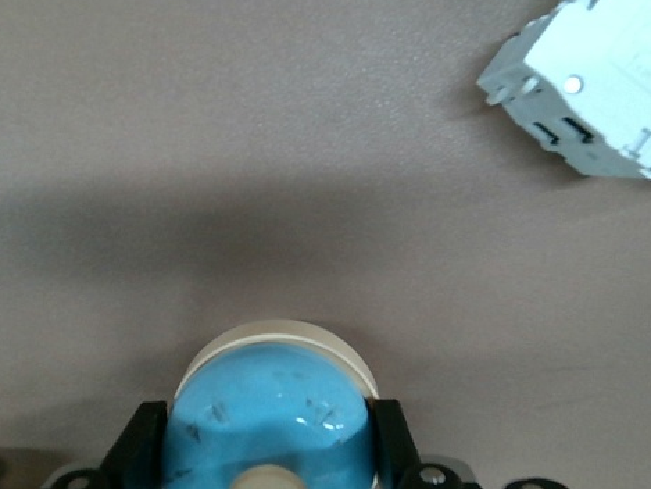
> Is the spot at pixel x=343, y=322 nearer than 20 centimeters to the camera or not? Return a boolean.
true
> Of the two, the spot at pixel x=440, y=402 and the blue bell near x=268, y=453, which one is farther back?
the spot at pixel x=440, y=402
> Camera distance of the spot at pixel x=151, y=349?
~16.0 centimeters
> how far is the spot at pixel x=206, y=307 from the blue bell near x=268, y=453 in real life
~4.9 centimeters
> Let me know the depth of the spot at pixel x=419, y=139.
~15.4 centimeters
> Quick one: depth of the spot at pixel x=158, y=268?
~15.6 centimeters
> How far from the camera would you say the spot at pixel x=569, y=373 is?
~16.6 centimeters
